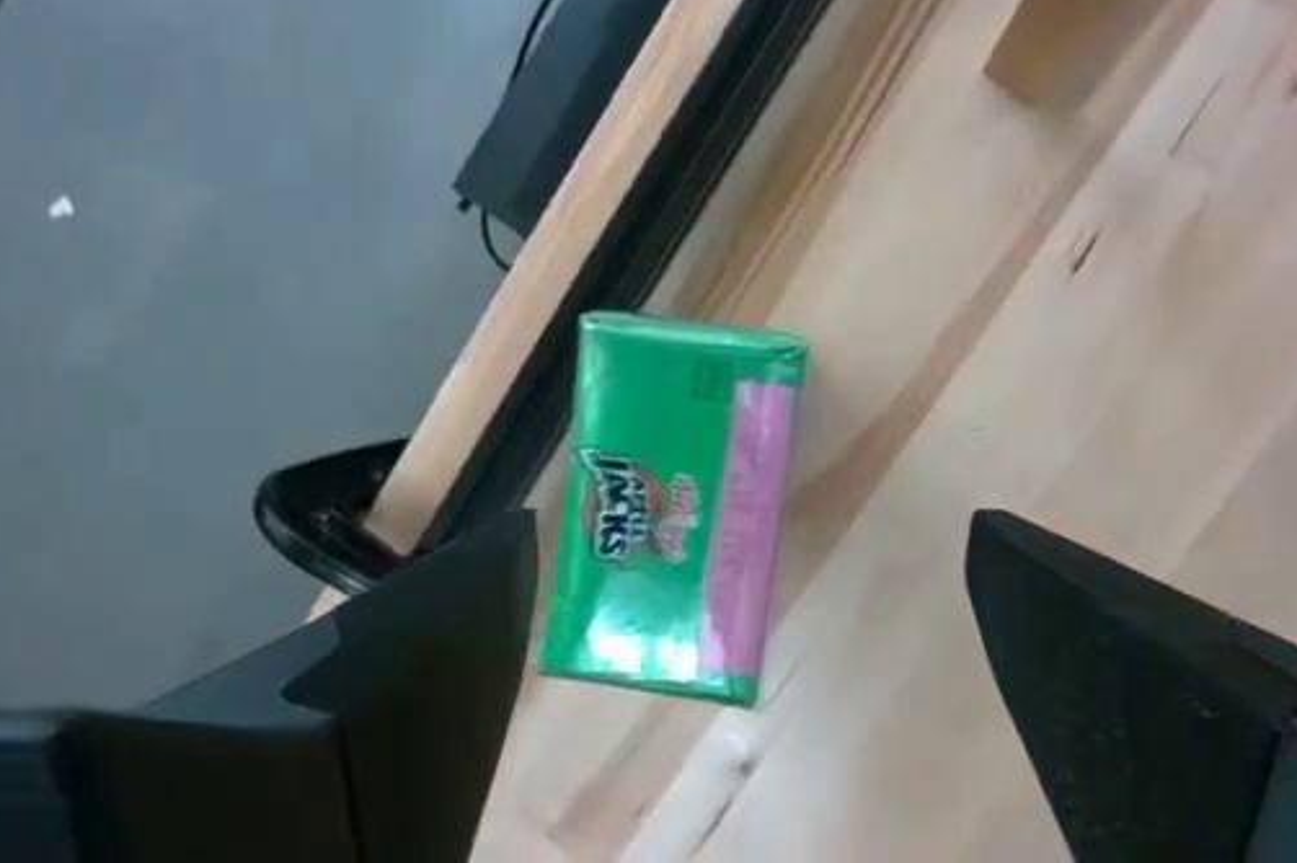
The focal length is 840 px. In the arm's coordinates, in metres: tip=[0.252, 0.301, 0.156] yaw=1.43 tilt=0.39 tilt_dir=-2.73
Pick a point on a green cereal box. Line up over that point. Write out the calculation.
Green cereal box: at (685, 388)
Spot straight below the gripper: (794, 505)
Gap right in the image ≈ -0.019 m
Gap up in the image ≈ 0.021 m
Image right, in the arm's axes = (cos(yaw), sin(yaw)) = (cos(1.43), sin(1.43)) = (0.140, 0.990)
Image up, in the arm's axes = (-sin(yaw), cos(yaw)) = (-0.990, 0.140)
Move = gap right · image right + gap up · image up = -0.019 · (0.140, 0.990) + 0.021 · (-0.990, 0.140) = (-0.023, -0.016) m
Target = tip + move = (0.252, 0.301) + (-0.023, -0.016) = (0.229, 0.285) m
Distance to move = √((-0.023)² + (-0.016)²) = 0.028 m
Already lined up (within 0.02 m)? 0.028 ≥ 0.02, so no
